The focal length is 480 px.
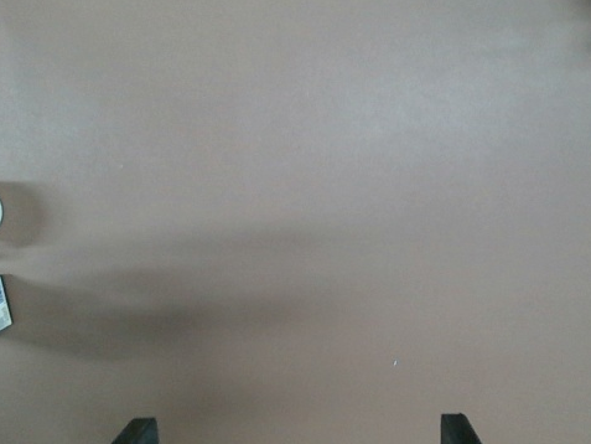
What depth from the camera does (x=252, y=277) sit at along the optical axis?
63.7cm

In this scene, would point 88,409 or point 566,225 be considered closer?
point 566,225

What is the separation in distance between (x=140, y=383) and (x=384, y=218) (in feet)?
1.340

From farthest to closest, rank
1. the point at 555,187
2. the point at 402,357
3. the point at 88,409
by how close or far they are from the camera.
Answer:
the point at 88,409 > the point at 402,357 > the point at 555,187

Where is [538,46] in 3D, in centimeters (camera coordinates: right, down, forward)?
(29.0, -21.0, 56.0)

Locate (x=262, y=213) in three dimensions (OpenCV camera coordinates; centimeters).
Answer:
(-4.2, -1.0, 62.4)

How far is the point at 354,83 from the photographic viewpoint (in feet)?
1.934

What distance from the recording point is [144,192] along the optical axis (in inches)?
25.07

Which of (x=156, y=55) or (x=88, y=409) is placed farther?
(x=88, y=409)

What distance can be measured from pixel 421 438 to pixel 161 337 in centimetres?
38.8

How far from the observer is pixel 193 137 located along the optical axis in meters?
0.620

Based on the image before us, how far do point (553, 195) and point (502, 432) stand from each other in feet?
1.092

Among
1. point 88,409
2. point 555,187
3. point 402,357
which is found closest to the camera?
point 555,187

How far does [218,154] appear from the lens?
0.620 m

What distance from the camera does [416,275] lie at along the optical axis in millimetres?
614

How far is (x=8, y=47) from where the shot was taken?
62.9 centimetres

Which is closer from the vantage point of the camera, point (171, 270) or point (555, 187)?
point (555, 187)

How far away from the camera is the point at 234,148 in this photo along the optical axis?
0.616 m

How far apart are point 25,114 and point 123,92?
5.16 inches

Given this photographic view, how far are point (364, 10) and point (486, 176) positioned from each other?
24.9 centimetres

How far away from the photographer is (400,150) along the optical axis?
0.594m

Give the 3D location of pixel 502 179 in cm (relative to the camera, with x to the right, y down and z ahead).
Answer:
(26.0, -5.4, 58.5)

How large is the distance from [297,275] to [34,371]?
40.1cm
